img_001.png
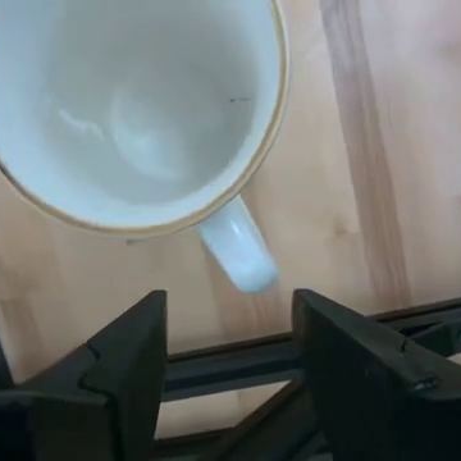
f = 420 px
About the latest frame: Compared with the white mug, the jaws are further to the right in the image.
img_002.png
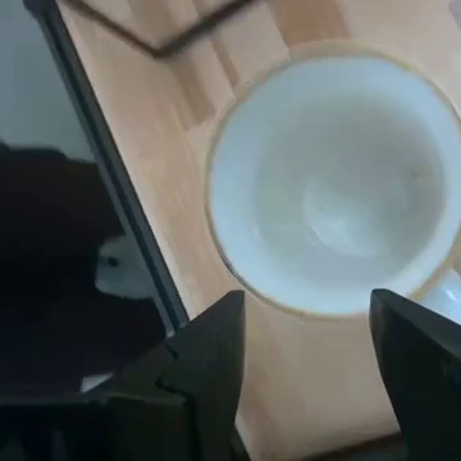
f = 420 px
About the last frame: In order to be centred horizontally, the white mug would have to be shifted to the left.
